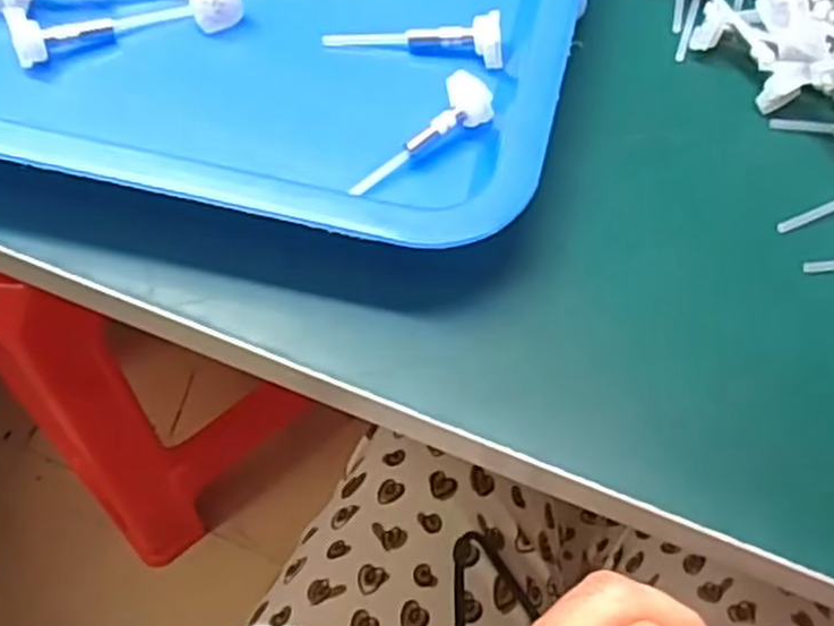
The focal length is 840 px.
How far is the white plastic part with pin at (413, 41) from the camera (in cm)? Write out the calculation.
Edge pixels: (322, 40), (501, 40)
Real size ≈ 6.8 cm
Apparent size = 501 − 322 = 179 px
Depth = focal length × real size ÷ apparent size = 840 × 6.8 ÷ 179 = 31.9 cm
